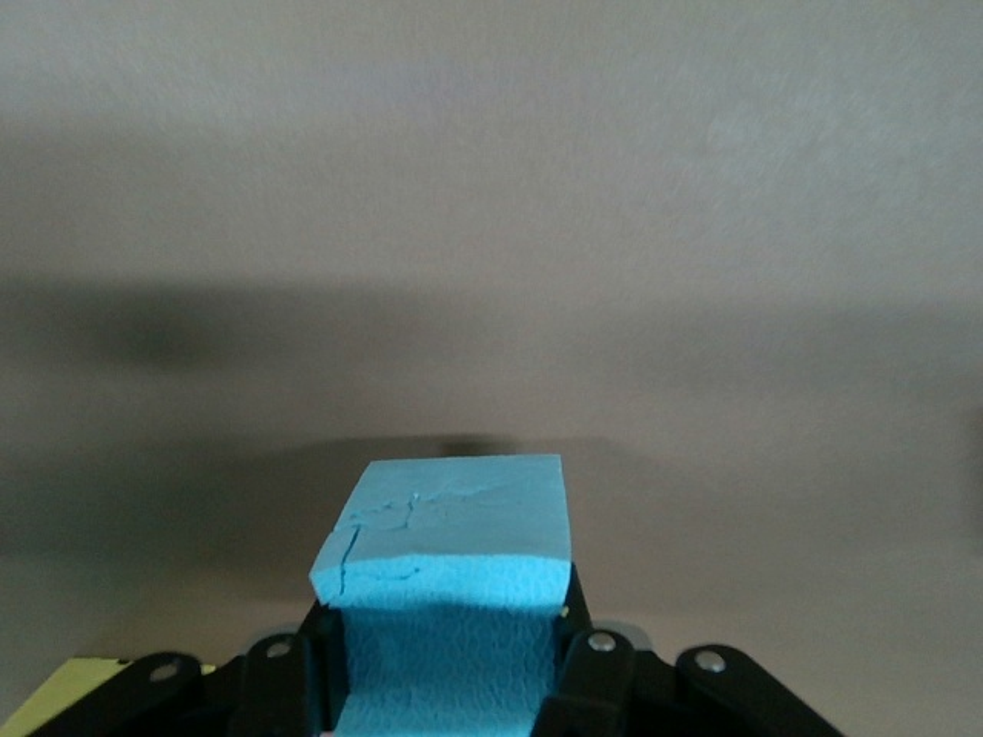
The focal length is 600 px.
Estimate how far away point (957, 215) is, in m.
0.20
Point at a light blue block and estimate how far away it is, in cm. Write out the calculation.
Pixel: (441, 564)
Edges: (320, 598), (564, 594)
Size in pixels = sqrt((564 - 320)^2 + (598 - 594)^2) = 244 px
Physical size: about 5.3 cm
Distance = focal length * physical size / size in pixels = 600 * 5.3 / 244 = 13.0 cm
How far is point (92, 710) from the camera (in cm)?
9.5
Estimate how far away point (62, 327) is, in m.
0.22
